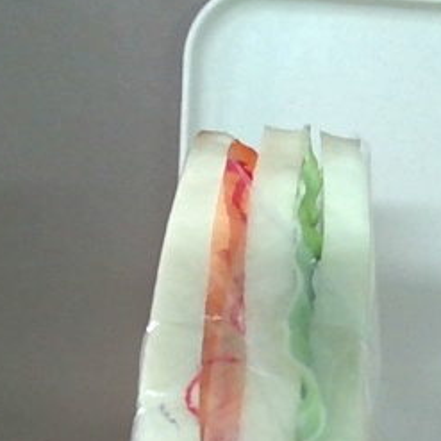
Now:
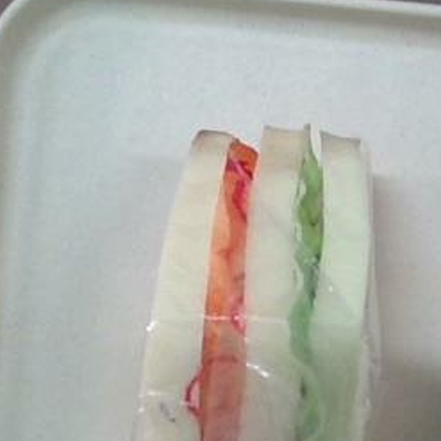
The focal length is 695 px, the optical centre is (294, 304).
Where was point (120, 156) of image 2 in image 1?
[283, 113]
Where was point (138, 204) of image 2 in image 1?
hidden
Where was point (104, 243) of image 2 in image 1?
hidden
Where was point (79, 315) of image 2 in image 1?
hidden
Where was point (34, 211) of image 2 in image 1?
hidden
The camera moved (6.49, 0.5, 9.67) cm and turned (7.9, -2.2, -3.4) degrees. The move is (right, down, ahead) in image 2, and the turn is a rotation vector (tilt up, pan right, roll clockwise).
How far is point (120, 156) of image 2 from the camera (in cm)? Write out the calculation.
In image 1: (283, 113)
Lens distortion: small
With the camera's turn undone = (283, 113) rotated by (-7.9, 2.2, 3.4) degrees = (318, 213)
Disparity in x = 318 - 120 = 198 px
Pixels from centre = 318 - 294 = 24 px
Depth = (focal length × move right - pixels from centre × move ahead) / disparity = (695 × 6.49 - 24 × 9.67) / 198 = (4510.55 - 232.08) / 198 = 4278.47 / 198 = 21.6 cm
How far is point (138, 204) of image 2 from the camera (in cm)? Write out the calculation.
In image 1: hidden, so can't triangulate
Depth ≈ 21.6 cm
